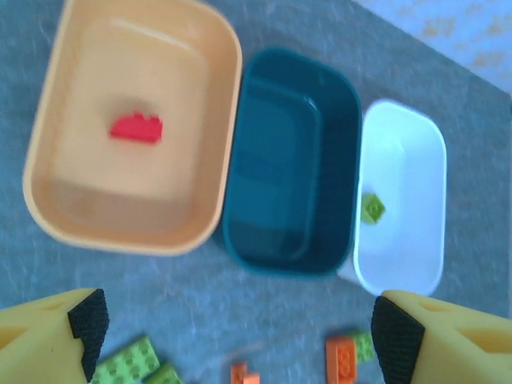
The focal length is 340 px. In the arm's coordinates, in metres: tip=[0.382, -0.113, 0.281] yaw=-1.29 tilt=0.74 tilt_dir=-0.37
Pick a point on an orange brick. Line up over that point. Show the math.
Orange brick: pixel (340, 360)
Spot straight below the gripper: (121, 248)
Gap right in the picture ~ 0.270 m
Gap up in the picture ~ -0.156 m
Picture right, in the arm's axes = (cos(yaw), sin(yaw)) = (cos(-1.29), sin(-1.29)) = (0.277, -0.961)
Picture up, in the arm's axes = (-sin(yaw), cos(yaw)) = (0.961, 0.277)
Move = gap right * picture right + gap up * picture up = 0.270 * (0.277, -0.961) + (-0.156) * (0.961, 0.277) = (-0.075, -0.303) m
Target = tip + move = (0.382, -0.113) + (-0.075, -0.303) = (0.307, -0.416) m
Distance to move = sqrt((-0.075)**2 + (-0.303)**2) = 0.312 m
Lined up already (within 0.02 m)? 0.312 >= 0.02, so no
